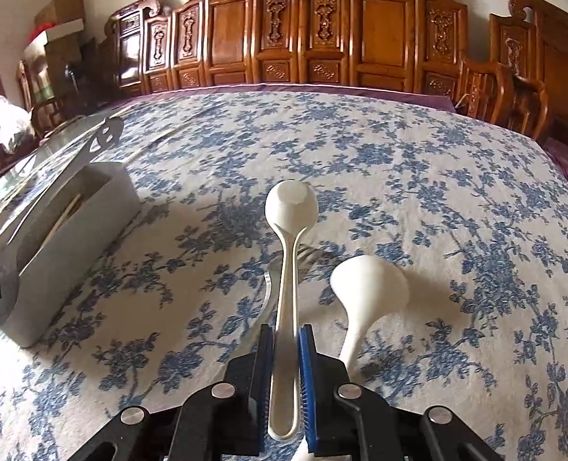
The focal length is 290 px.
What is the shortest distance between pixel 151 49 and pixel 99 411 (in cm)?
179.7

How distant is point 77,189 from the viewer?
0.306 metres

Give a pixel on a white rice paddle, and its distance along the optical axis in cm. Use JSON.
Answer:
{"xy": [366, 296], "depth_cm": 16.6}

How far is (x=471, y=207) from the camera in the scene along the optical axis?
0.262 metres

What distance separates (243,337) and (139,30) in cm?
190.3

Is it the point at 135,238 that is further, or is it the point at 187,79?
the point at 187,79

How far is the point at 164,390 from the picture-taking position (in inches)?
5.76

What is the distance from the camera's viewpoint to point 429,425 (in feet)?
0.183

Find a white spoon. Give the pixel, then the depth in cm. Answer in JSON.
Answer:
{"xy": [290, 246], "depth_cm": 15.2}

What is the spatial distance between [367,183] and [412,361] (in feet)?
0.645

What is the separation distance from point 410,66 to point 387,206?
1049 millimetres

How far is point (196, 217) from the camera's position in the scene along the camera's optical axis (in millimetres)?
274

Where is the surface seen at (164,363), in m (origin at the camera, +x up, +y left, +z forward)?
(-0.083, 0.077, 0.161)

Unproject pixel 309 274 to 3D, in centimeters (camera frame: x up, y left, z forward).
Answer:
(-3.2, -1.9, 21.0)

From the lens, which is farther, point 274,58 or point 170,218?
point 274,58

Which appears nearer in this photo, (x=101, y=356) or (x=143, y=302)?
(x=101, y=356)

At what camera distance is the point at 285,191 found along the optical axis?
170 millimetres

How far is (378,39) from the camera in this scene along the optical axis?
972 mm

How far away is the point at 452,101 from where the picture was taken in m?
0.936
